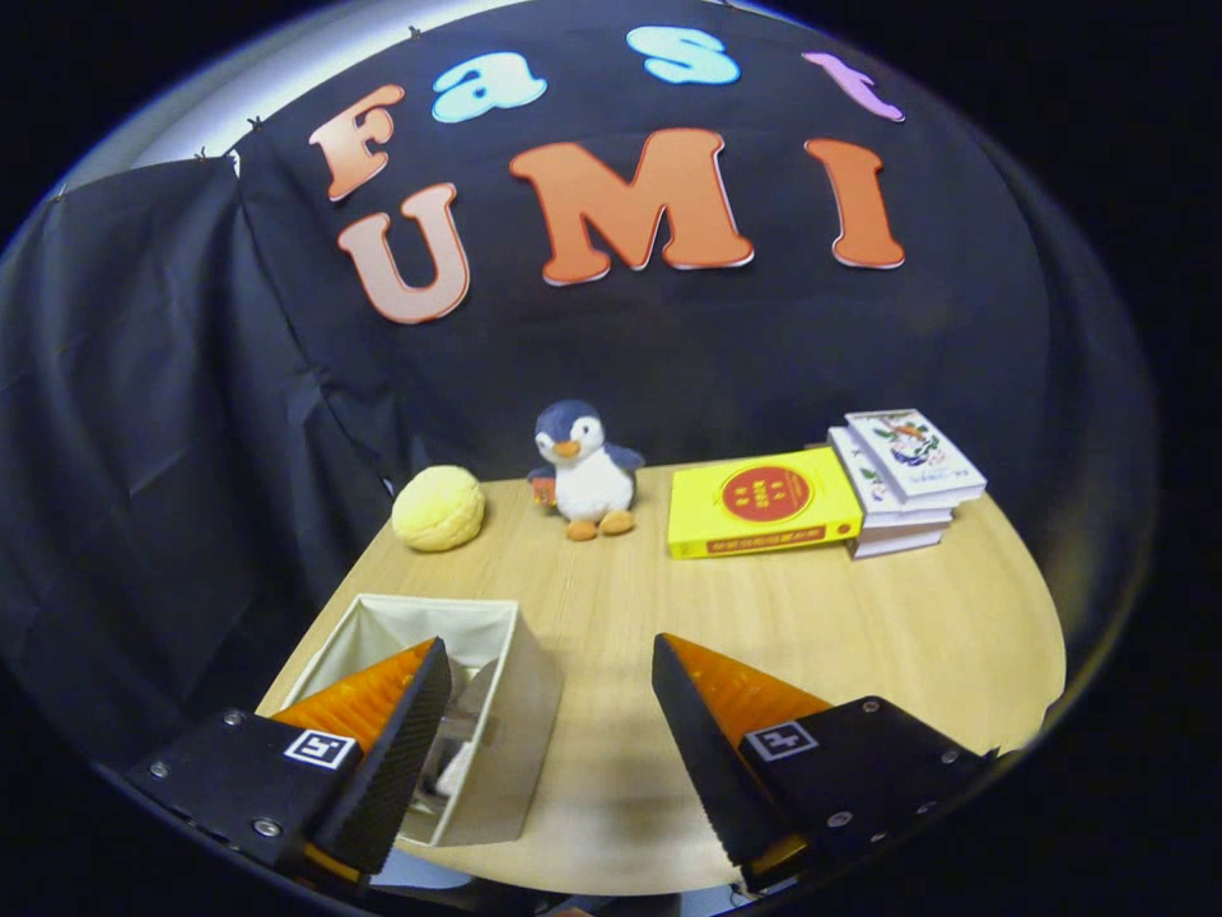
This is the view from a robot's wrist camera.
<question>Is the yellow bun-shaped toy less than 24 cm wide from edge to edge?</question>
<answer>yes</answer>
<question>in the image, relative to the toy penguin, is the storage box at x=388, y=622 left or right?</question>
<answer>left</answer>
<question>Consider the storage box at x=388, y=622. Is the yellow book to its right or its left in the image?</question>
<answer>right</answer>
